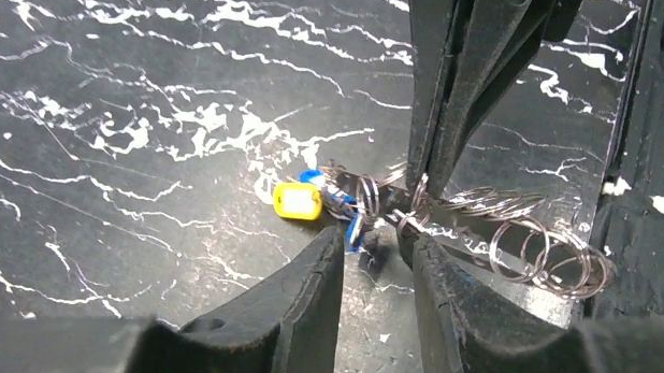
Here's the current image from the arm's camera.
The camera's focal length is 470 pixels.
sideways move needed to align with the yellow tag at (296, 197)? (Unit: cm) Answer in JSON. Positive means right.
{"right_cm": -5.3}
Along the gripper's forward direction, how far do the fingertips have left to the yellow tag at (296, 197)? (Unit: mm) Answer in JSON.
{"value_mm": 98}
